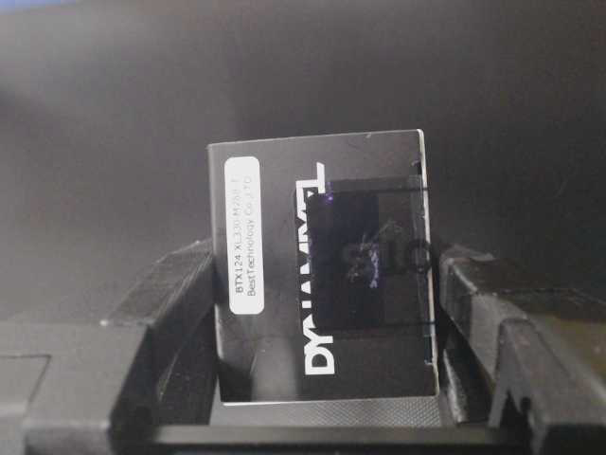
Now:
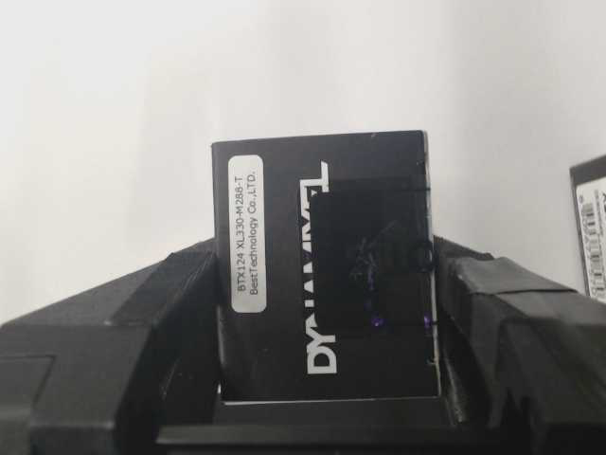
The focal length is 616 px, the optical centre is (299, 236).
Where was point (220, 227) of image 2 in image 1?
moved
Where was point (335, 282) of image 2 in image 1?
moved
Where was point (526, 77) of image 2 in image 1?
out of view
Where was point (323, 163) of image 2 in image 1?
moved
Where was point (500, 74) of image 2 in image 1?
out of view
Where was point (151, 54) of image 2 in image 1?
out of view
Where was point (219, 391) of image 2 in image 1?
moved
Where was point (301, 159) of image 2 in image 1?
moved
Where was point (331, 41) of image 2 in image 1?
out of view
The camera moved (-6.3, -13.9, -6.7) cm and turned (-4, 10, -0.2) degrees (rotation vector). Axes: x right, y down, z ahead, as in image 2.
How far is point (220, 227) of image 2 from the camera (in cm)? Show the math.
Match in image 1: it moved, so can't triangulate
Estimated depth ≈ 13.2 cm
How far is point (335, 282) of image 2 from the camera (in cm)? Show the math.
Match in image 1: it moved, so can't triangulate
Estimated depth ≈ 12.7 cm
